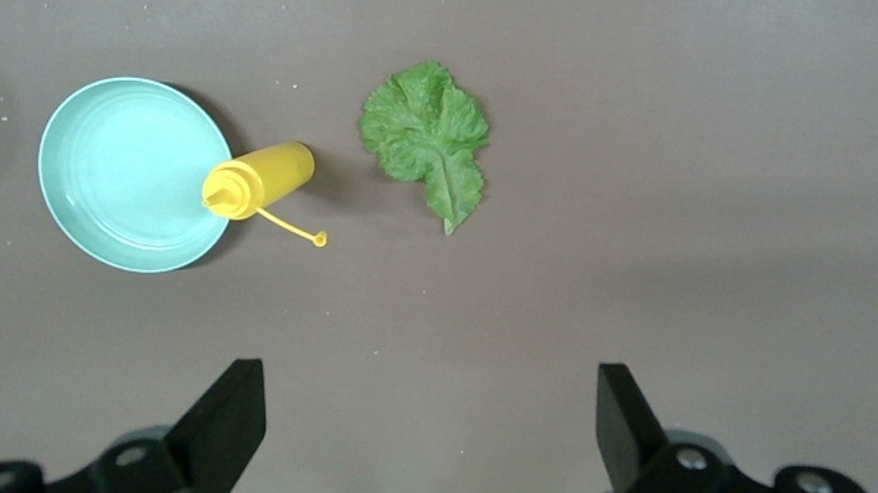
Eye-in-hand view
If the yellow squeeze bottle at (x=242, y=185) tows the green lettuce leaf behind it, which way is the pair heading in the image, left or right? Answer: left
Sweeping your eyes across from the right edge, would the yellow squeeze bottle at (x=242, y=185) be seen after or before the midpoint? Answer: after
